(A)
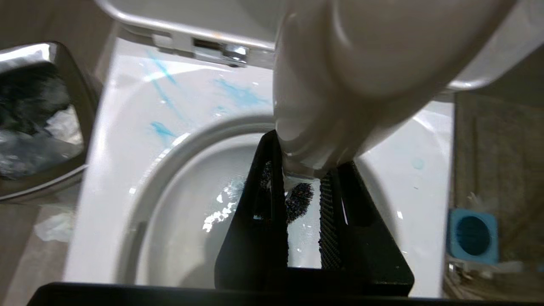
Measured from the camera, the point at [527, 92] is 78 centimetres away.
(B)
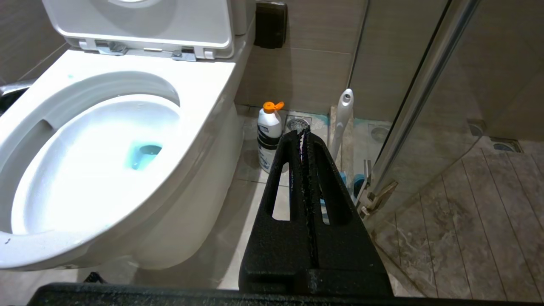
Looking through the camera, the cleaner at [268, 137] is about 79 centimetres away.
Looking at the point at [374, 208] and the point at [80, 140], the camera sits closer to the point at [374, 208].
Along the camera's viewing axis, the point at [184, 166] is 46 centimetres out.
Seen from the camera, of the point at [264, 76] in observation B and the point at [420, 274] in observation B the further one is the point at [264, 76] in observation B.
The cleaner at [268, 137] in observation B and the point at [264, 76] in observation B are 33 centimetres apart.
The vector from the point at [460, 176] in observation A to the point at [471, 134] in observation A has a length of 14 centimetres.
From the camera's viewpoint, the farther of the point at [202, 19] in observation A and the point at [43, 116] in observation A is the point at [43, 116] in observation A.
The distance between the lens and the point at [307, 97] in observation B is 105 centimetres.
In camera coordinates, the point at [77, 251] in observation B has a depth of 36 centimetres.
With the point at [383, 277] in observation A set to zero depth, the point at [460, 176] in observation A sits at 65 centimetres.
